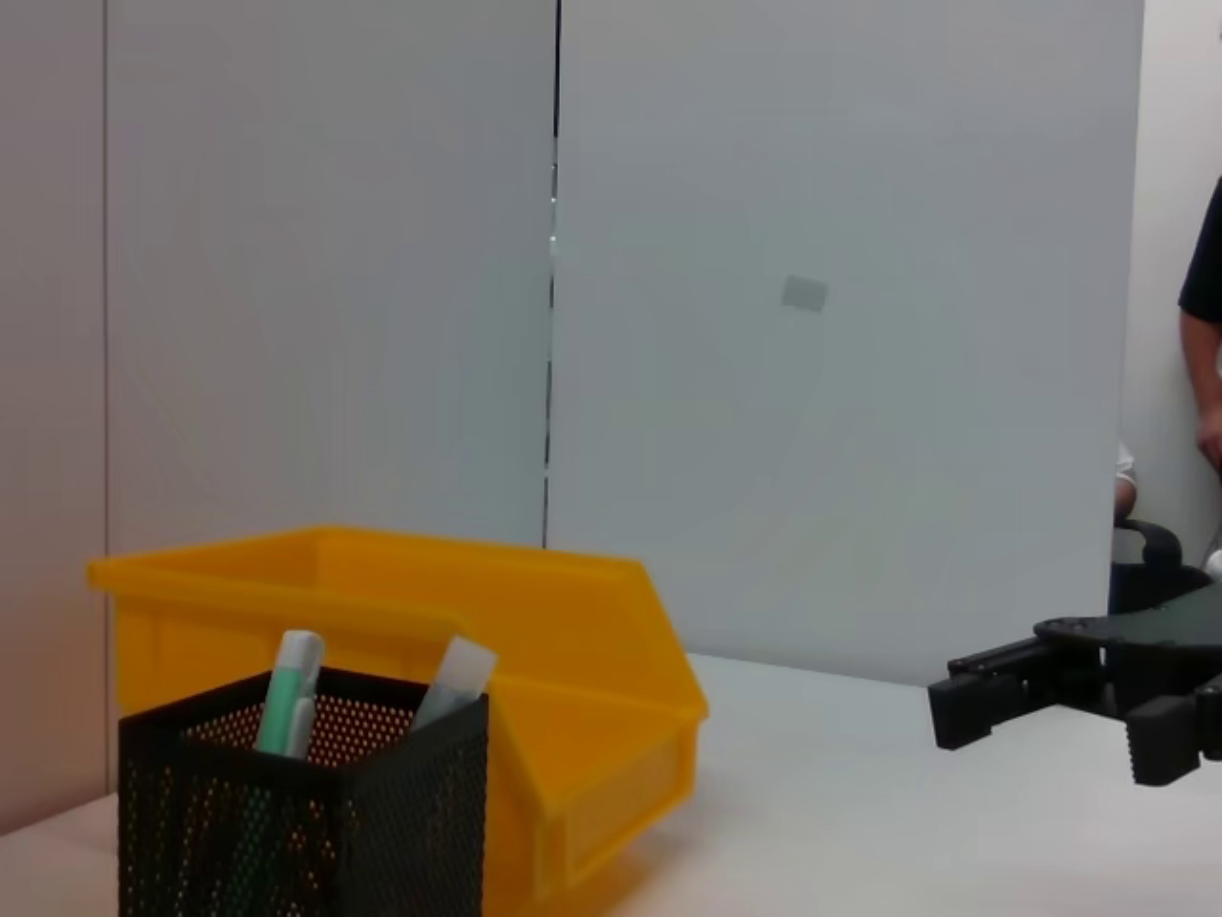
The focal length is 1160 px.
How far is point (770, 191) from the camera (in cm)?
82.6
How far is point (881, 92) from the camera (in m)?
0.792
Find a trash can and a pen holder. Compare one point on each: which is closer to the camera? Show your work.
Trash can: at (575, 669), depth ~ 52.2 cm
Pen holder: at (308, 803), depth ~ 27.8 cm
Comparison: 27.8 < 52.2
Closer: pen holder
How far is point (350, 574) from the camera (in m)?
0.576
